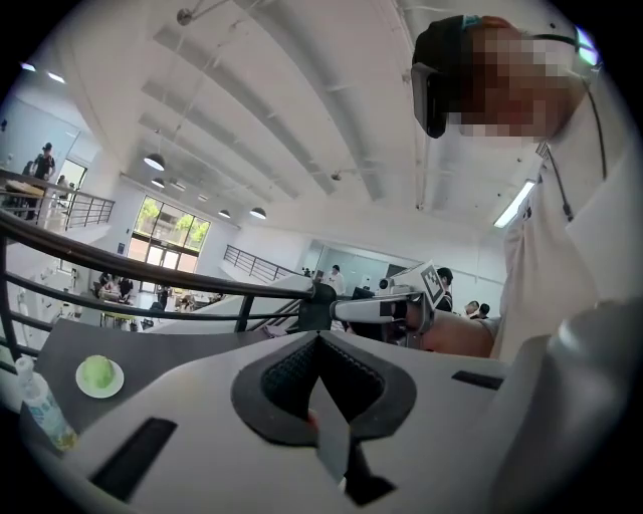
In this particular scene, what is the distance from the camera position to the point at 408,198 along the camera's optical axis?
2799 millimetres

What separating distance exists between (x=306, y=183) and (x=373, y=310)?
386.7 cm

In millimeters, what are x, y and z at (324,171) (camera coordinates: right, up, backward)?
(72, 1829, -3014)

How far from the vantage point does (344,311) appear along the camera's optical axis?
7.36 inches

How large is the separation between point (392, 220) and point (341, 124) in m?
2.163

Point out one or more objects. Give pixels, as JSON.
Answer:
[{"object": "table", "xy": [162, 347]}, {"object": "green plate", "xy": [100, 376]}, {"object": "bottle", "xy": [39, 406]}]

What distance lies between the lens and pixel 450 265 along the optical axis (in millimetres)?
2419

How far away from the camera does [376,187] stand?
9.581 ft

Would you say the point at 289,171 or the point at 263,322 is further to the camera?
the point at 289,171

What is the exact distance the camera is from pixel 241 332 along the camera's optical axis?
76.6 centimetres

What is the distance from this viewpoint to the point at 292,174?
3374 millimetres

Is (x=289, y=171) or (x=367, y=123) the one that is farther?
(x=289, y=171)

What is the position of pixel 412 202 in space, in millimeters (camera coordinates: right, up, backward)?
(1954, 1145, -2847)

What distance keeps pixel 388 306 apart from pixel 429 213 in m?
3.605

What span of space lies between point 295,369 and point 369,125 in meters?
2.685

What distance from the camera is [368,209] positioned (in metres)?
3.412

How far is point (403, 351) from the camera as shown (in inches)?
2.68

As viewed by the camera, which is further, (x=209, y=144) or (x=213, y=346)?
(x=209, y=144)
